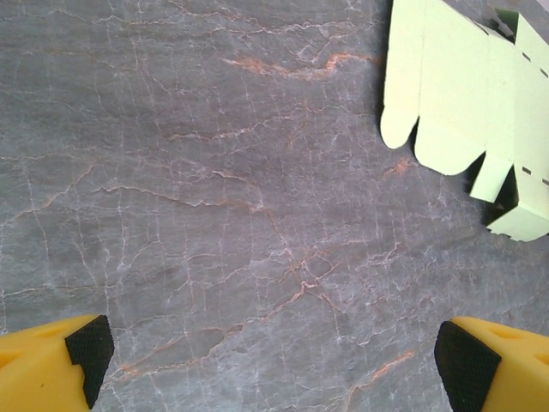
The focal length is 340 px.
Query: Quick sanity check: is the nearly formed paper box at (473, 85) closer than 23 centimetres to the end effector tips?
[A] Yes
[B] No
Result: [B]
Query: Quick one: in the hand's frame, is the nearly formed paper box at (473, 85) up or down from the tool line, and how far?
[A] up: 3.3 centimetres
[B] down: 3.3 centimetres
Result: [A]
